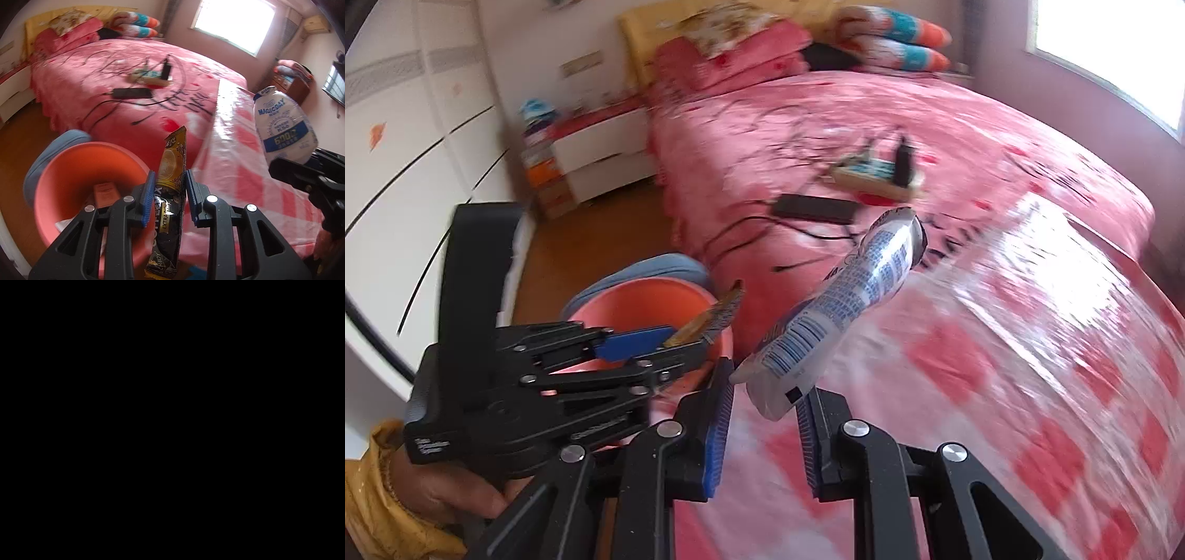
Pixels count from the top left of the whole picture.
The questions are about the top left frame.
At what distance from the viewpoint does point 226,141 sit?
0.20 metres

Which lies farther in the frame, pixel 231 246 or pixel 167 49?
pixel 167 49

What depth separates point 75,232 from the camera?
0.04 meters

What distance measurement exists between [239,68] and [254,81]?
38.8 centimetres

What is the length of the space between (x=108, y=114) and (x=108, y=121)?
0.03m

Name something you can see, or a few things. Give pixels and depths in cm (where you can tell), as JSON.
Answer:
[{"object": "black-and-gold coffee sachet", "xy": [173, 193], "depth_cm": 10.4}, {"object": "bed", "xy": [108, 97], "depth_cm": 36.2}, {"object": "orange bin", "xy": [54, 172]}]

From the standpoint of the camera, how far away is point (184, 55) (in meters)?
1.12

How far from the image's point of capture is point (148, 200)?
0.08m

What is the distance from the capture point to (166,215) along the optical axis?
0.09 metres

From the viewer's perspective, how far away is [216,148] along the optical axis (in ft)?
0.62

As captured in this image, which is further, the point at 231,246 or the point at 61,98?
the point at 61,98

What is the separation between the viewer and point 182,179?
0.11m

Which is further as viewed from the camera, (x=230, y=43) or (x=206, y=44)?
(x=206, y=44)

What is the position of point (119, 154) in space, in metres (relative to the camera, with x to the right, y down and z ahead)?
(-0.090, 0.025, 0.221)

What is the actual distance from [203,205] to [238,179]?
4.30 inches

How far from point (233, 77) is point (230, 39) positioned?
1.76m

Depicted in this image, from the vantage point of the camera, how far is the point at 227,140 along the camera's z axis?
0.21 m

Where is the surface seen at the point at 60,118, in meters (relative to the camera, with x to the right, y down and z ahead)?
(-0.501, -0.101, 0.442)
